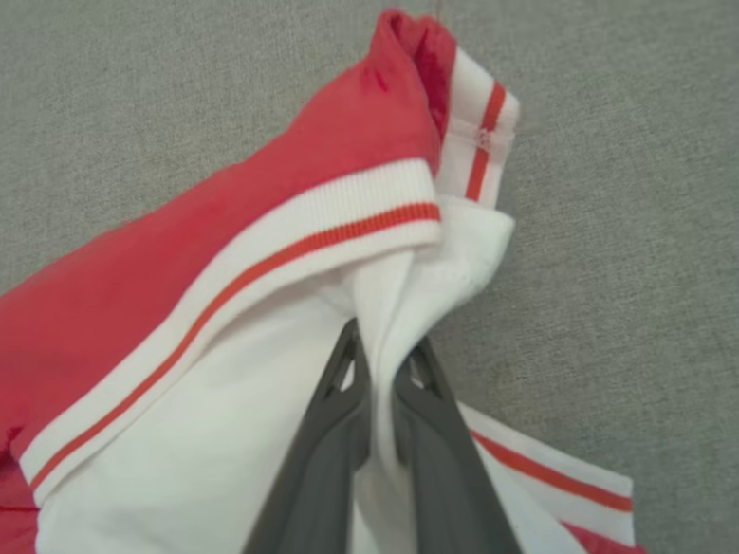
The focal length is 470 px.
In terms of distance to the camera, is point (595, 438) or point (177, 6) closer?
point (595, 438)

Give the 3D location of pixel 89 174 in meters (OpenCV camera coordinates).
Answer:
(-0.129, -0.047, 0.215)

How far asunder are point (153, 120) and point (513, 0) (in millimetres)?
164

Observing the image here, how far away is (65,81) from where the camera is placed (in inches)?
9.37

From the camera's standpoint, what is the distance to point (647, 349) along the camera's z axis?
147mm

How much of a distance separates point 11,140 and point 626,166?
0.925 ft

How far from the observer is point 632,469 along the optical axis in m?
0.141

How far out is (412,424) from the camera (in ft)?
0.249

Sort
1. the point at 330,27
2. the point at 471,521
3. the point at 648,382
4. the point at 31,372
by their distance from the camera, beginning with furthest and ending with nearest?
the point at 330,27, the point at 31,372, the point at 648,382, the point at 471,521

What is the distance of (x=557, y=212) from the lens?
16.3cm

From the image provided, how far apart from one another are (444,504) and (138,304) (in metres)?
0.131

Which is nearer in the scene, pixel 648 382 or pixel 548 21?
pixel 648 382

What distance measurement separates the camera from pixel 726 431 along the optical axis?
0.137m

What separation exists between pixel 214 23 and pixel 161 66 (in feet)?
0.108

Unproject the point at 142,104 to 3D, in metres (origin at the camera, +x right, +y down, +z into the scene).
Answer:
(-0.106, -0.081, 0.219)

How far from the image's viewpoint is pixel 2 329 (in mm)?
171

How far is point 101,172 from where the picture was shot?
8.39 inches

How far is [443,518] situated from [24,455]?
6.21 inches

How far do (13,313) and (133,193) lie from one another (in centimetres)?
6.8

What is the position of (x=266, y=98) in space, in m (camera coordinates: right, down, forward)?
(-0.044, -0.077, 0.204)

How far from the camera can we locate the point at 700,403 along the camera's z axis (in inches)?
5.52

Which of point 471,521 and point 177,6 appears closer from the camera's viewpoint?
point 471,521

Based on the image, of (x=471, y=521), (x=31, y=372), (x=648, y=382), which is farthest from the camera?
(x=31, y=372)
